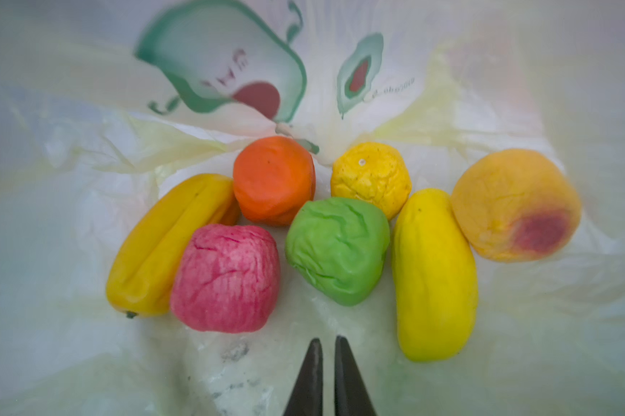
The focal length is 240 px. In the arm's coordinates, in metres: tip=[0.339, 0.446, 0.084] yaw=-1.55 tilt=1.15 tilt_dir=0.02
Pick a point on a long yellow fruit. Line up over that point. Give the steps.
Long yellow fruit: at (199, 203)
Going straight down, the gripper lands at: (326, 380)
Gap right in the image ≈ -0.098 m
Gap up in the image ≈ 0.106 m
Image right, in the arm's axes = (cos(yaw), sin(yaw)) = (cos(-1.55), sin(-1.55)) = (0.021, -1.000)
Image up, in the arm's axes = (-sin(yaw), cos(yaw)) = (1.000, 0.021)
Move = gap right × image right + gap up × image up = -0.098 × (0.021, -1.000) + 0.106 × (1.000, 0.021) = (0.104, 0.100) m
Goal = tip + move = (0.339, 0.446) + (0.104, 0.100) = (0.443, 0.546) m
Length of the move = √(0.104² + 0.100²) = 0.144 m
Lined up already (within 0.02 m)? 0.144 ≥ 0.02, so no
